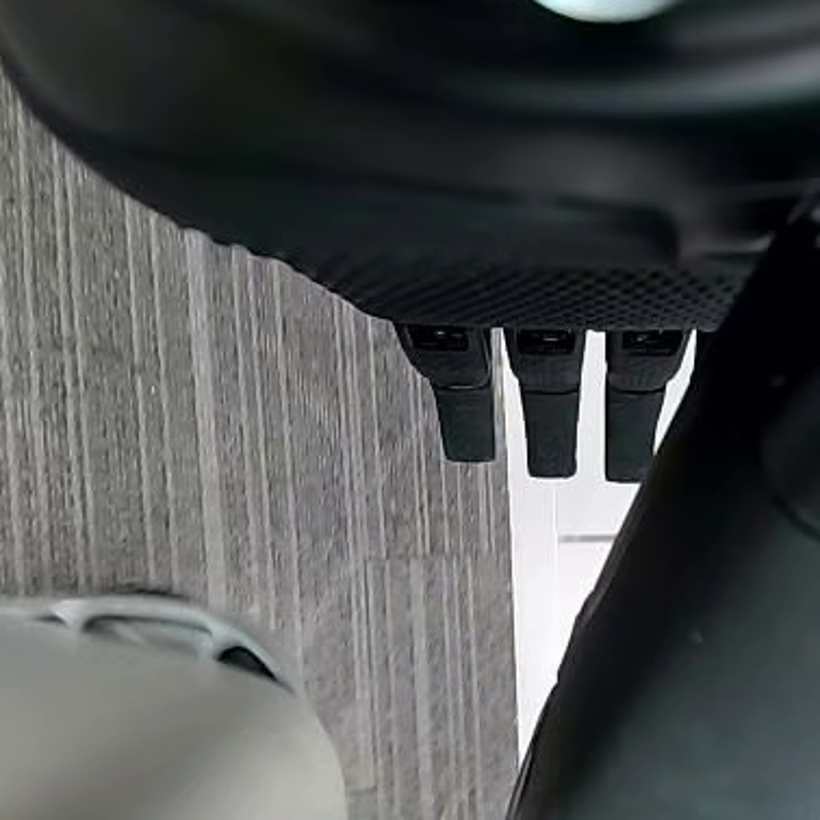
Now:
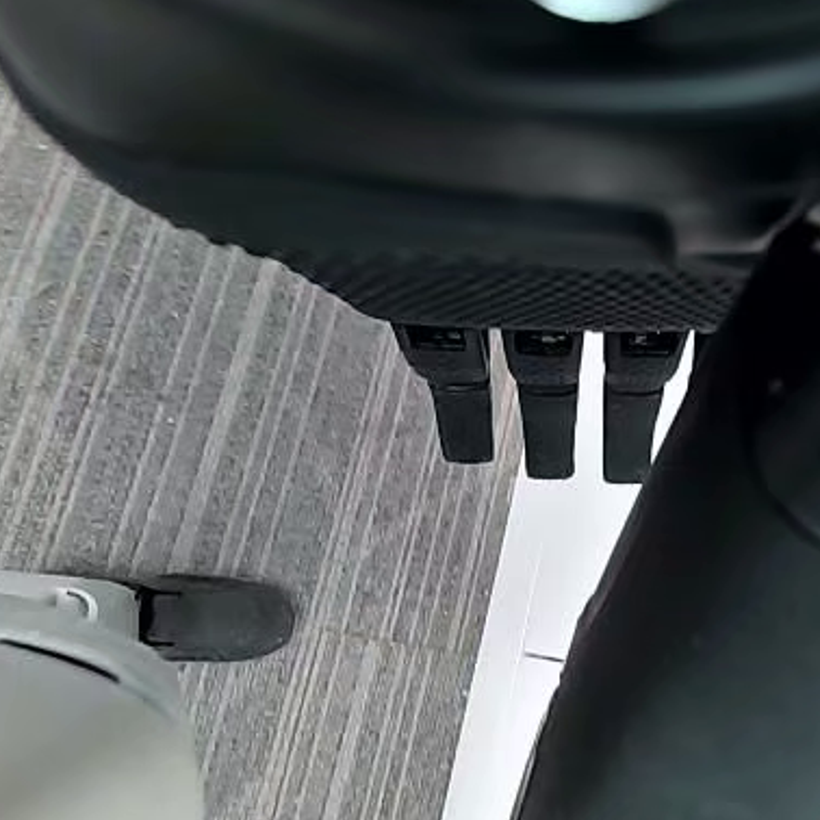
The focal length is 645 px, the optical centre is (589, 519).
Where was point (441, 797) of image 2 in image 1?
[512, 680]
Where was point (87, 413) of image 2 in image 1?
[70, 403]
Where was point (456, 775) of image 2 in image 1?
[520, 658]
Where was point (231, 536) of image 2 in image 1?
[252, 493]
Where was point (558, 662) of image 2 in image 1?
[600, 540]
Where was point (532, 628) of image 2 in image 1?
[561, 512]
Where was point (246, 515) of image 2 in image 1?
[259, 468]
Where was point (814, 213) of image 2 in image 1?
on the gripper
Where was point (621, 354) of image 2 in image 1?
on the gripper
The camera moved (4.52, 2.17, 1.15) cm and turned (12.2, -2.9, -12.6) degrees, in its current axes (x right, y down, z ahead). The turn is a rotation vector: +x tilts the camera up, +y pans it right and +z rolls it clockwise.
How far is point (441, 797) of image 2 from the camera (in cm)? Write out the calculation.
In image 1: (512, 680)
Lens distortion: small
Without the rotation = (512, 680) rotated by (-12.2, 2.9, 12.6) degrees = (489, 814)
Shift in x = 489 - 441 = 48 px
Pixels from centre = 489 - 589 = -100 px
Depth = (focal length * move right - pixels from centre * move ahead) / shift = (645 * 4.52 - (-100) * 1.15) / 48 = (2915.4 - (-115)) / 48 = 3030.4 / 48 = 63.1 cm
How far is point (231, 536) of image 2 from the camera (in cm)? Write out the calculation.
In image 1: (252, 493)
Lens distortion: small
Without the rotation = (252, 493) rotated by (-12.2, 2.9, 12.6) degrees = (290, 561)
Shift in x = 290 - 231 = 59 px
Pixels from centre = 290 - 589 = -299 px
Depth = (focal length * move right - pixels from centre * move ahead) / shift = (645 * 4.52 - (-299) * 1.15) / 59 = (2915.4 - (-343.85)) / 59 = 3259.25 / 59 = 55.2 cm
